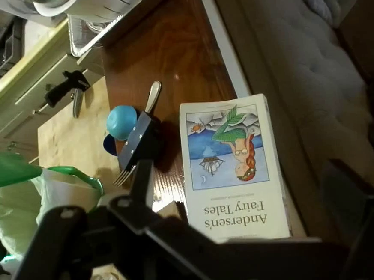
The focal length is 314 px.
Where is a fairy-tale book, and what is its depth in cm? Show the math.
Position in the image: (231, 156)
Edges: (184, 176), (278, 165)
Size in pixels = sqrt((278 - 184)**2 + (176 - 165)**2) = 95 px
Real size ~ 13.3 cm
Depth = focal length * real size / size in pixels = 314 * 13.3 / 95 = 44.0 cm
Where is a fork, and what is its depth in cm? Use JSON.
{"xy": [152, 97], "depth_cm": 61.9}
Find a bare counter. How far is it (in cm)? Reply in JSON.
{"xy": [169, 57], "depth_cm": 62.6}
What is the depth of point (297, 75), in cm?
84.8
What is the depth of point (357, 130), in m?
0.820
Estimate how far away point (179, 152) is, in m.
0.563
